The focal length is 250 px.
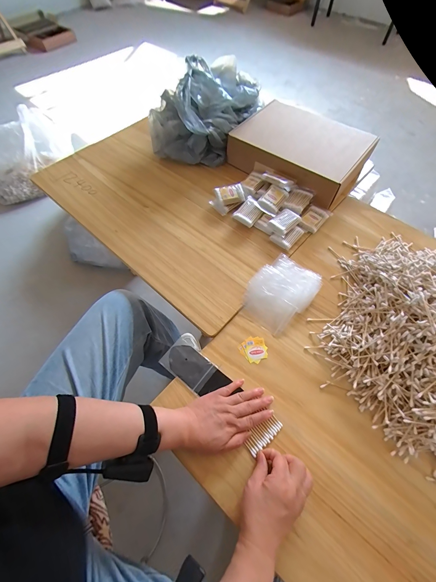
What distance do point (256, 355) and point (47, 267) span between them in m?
1.089

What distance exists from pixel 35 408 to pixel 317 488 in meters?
0.428

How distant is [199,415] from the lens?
1.375 ft

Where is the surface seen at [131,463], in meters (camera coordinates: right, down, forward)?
(-0.126, 0.252, 0.361)

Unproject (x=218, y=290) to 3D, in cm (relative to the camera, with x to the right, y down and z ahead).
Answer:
(0.0, -0.1, 57.0)

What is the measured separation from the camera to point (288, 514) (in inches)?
13.27

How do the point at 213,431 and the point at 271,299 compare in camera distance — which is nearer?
the point at 213,431

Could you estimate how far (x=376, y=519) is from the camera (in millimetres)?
381

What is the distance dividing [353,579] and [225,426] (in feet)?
0.854

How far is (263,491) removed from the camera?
0.355 metres

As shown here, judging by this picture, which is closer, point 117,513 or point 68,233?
point 117,513

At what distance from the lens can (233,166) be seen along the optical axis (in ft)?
2.570

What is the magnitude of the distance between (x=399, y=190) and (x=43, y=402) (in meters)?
1.850

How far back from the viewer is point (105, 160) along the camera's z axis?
759 mm

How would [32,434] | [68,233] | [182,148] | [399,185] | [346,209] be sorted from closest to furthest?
[32,434]
[346,209]
[182,148]
[68,233]
[399,185]

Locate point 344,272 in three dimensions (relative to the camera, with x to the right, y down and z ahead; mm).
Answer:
(302, -43, 590)

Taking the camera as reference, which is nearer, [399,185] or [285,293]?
[285,293]

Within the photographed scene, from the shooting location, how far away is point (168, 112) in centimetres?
74.3

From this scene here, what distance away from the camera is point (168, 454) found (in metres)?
0.847

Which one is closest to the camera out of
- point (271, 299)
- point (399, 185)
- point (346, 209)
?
point (271, 299)

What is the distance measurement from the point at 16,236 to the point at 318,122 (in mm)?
1461

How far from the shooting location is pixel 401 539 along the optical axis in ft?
1.214

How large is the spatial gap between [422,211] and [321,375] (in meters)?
1.394
